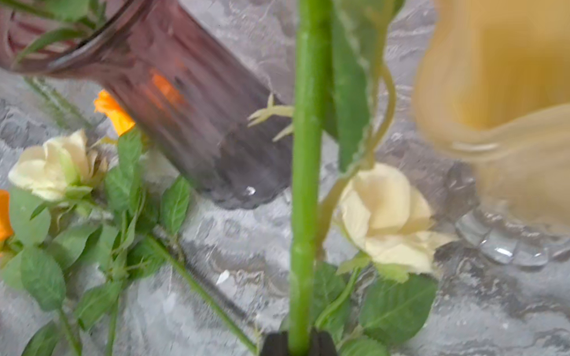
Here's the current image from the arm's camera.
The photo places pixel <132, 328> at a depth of 350 millimetres.
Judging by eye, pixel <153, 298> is 352 millimetres from the camera.
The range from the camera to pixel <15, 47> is 162 millimetres.
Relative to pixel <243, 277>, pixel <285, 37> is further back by 64 millimetres.
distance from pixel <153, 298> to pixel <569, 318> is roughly 311 millimetres
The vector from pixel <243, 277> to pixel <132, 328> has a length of 105 millimetres.
